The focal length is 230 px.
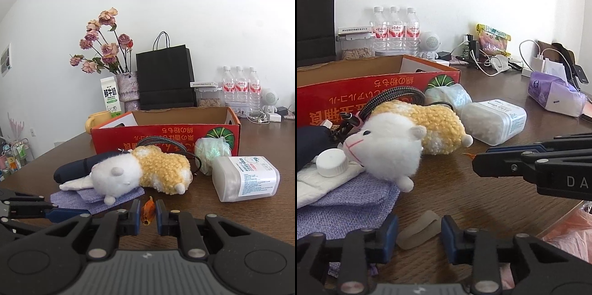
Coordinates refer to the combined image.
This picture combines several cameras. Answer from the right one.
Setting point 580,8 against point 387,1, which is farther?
point 580,8

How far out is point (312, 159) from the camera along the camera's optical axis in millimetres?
194

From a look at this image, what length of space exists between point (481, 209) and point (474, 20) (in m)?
0.95

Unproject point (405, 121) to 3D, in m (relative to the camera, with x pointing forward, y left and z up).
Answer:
(0.185, 0.032, 0.021)

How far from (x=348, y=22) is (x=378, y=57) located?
341mm

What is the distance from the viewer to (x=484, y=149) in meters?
0.28

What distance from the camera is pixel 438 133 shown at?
225 millimetres

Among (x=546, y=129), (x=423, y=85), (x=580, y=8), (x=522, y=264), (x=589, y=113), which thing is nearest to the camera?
(x=522, y=264)

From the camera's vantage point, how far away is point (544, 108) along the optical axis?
0.48 meters

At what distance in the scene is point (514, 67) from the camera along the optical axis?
950 millimetres

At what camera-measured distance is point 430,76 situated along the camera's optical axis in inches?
13.00

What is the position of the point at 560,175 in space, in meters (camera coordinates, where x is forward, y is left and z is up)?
(0.115, -0.065, -0.014)

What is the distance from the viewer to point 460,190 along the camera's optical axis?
0.21 meters

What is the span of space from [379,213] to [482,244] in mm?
98

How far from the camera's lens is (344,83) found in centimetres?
26.3

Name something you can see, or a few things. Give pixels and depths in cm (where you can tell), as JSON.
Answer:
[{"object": "white bottle cap", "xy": [332, 163], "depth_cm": 17.5}, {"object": "braided cable", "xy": [388, 95]}, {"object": "lavender cloth pouch", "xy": [335, 214], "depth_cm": 15.1}, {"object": "purple tissue pack", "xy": [553, 95], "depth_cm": 44.6}, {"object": "pale translucent strip", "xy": [418, 230], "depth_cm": 16.1}]

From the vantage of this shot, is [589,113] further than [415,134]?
Yes

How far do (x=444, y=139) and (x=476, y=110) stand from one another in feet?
0.26
